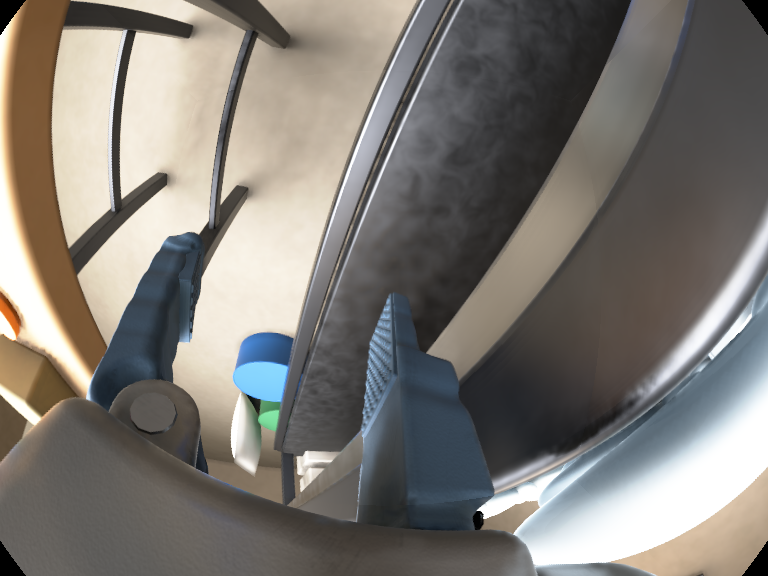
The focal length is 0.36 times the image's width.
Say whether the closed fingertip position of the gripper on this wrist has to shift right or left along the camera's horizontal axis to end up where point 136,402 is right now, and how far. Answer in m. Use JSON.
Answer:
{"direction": "left", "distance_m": 0.045}

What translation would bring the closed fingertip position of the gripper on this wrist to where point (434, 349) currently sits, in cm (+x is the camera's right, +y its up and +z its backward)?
(4.0, -3.0, -5.5)

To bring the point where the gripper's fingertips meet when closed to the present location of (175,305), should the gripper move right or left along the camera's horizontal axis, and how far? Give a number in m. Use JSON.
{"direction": "left", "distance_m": 0.066}

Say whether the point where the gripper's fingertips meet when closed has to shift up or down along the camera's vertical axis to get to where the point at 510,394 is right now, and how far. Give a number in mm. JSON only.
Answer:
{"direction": "down", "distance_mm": 18}

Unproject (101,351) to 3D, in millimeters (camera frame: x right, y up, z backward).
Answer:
(-282, -63, -168)

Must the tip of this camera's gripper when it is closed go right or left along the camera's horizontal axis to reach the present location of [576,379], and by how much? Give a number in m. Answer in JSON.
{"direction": "right", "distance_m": 0.052}

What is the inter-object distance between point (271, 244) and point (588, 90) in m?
1.178

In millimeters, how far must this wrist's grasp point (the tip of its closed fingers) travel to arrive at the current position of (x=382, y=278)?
599

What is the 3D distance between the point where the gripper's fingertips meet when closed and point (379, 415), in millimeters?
69

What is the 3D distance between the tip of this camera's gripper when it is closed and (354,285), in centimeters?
60.3

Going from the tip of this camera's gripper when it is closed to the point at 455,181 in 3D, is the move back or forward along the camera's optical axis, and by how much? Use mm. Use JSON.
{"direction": "forward", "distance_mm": 442}

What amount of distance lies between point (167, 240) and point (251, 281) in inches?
44.96

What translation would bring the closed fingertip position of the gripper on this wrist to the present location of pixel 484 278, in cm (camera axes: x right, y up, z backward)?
(6.5, 2.1, -2.0)

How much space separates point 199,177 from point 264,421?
5.063 ft

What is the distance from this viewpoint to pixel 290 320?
1320 millimetres

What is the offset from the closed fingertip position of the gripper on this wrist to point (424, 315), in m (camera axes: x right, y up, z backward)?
(0.131, -0.072, -0.727)

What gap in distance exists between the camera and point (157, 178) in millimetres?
683

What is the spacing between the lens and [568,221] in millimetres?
109

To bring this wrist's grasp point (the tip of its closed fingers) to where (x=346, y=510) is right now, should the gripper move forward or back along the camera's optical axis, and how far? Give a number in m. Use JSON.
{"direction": "forward", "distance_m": 0.033}

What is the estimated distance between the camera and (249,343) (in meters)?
1.298
